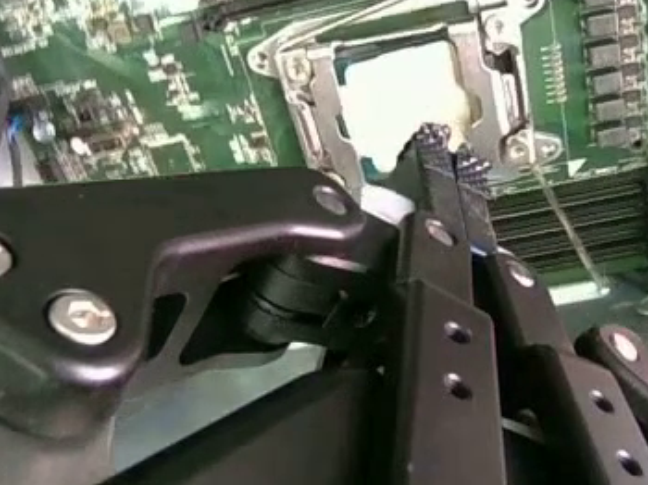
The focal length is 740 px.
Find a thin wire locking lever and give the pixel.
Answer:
(565, 221)

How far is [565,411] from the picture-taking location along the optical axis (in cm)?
8.7

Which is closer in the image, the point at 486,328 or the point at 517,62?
the point at 486,328

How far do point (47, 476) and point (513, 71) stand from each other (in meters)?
0.22

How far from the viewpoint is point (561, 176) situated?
272 mm

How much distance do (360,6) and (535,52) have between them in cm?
6.2

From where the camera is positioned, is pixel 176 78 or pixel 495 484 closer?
pixel 495 484

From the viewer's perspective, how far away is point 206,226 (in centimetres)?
9.5

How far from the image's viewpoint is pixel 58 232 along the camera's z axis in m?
0.08

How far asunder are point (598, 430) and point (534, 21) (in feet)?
0.62

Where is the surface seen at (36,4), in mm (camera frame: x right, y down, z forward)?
(-98, -81, 256)

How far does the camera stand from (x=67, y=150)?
28.4 centimetres

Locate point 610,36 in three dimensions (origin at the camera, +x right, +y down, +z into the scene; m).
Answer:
(0.097, -0.070, 0.241)

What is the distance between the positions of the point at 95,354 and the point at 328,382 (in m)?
0.03

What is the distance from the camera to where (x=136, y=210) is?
0.09 meters

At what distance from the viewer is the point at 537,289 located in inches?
4.80

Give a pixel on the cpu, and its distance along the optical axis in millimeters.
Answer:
(400, 93), 251 millimeters

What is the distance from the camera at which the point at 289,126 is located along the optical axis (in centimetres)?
27.1

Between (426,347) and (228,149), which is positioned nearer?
(426,347)
